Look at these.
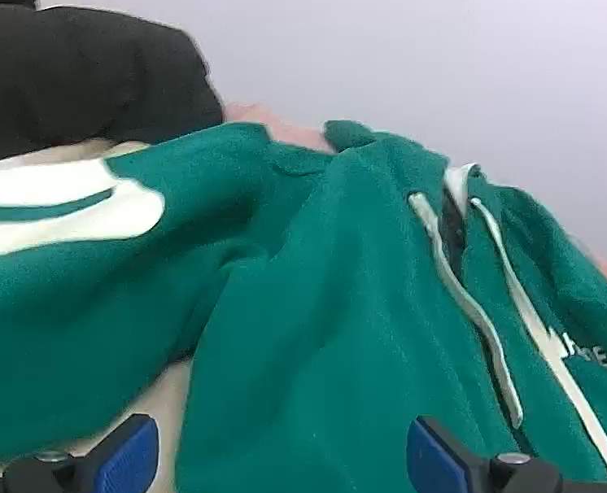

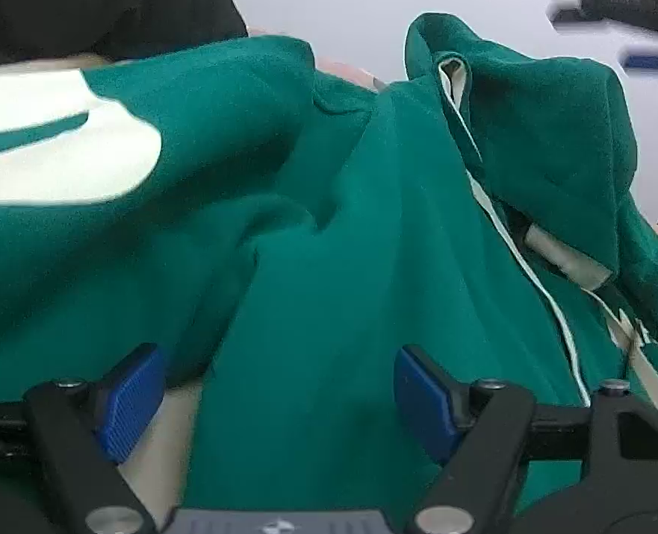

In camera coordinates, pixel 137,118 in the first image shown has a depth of 50 cm.
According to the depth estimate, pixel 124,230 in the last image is 16 cm from the camera.
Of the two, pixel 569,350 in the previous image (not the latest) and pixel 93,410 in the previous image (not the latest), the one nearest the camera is pixel 93,410 in the previous image (not the latest).
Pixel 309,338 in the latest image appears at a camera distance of 17 cm.
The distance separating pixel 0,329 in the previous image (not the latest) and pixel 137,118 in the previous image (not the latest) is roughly 31 cm.
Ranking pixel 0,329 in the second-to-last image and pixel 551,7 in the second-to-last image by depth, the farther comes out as pixel 551,7 in the second-to-last image.
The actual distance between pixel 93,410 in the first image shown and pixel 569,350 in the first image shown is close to 39 cm.
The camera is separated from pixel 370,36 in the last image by 139 cm.
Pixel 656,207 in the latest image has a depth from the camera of 167 cm.
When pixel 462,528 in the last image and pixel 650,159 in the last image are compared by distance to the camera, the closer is pixel 462,528 in the last image.
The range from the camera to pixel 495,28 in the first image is 151 cm.
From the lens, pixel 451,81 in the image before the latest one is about 158 cm away.
